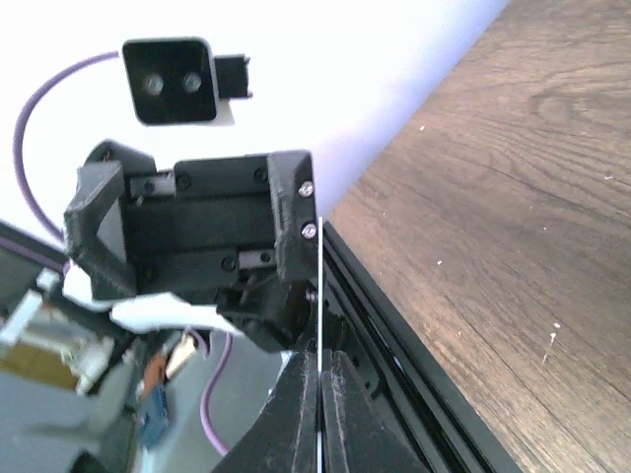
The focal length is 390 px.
The estimated depth of the spot at (x=459, y=46) from the camera is 26.3 inches.
The spot at (x=553, y=207) appears at a camera distance of 13.6 inches.
Between the spot at (x=525, y=386) and the spot at (x=416, y=419), the greater distance from the camera belongs to the spot at (x=416, y=419).
The front-to-back separation from the spot at (x=152, y=319) back to the spot at (x=243, y=358) is 5.3 inches.
In this image, the depth of the spot at (x=527, y=67) is roughly 18.7 inches.
From the spot at (x=527, y=67) to the spot at (x=152, y=319) it is 22.3 inches.
The estimated distance from the spot at (x=459, y=46) to the spot at (x=416, y=419) is 24.4 inches.
